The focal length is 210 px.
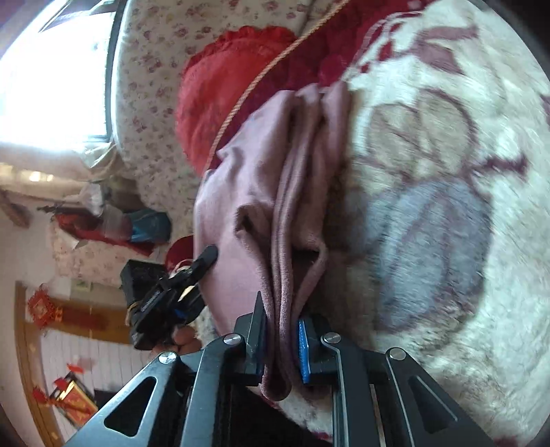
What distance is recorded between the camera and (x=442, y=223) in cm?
7.2

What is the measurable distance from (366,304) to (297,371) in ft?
0.17

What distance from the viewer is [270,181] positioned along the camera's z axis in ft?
0.40

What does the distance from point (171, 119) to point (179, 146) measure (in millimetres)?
107

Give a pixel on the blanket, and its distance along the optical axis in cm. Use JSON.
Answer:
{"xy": [429, 206], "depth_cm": 7.9}

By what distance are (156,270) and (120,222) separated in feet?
3.16

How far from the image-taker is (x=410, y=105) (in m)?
0.09

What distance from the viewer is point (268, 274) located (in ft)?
0.35

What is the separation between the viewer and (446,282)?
68 mm

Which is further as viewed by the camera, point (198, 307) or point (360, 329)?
point (198, 307)

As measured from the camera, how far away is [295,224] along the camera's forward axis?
113 millimetres

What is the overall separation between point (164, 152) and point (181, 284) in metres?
0.62

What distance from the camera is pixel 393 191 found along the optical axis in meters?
0.10

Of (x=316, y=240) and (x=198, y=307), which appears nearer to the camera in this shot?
(x=316, y=240)

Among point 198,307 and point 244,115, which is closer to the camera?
point 244,115

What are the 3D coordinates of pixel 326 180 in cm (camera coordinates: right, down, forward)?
(3.1, -3.9, 12.5)

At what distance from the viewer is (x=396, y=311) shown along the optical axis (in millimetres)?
87

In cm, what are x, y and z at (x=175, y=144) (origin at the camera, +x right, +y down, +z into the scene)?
(-32.8, -31.7, 57.9)
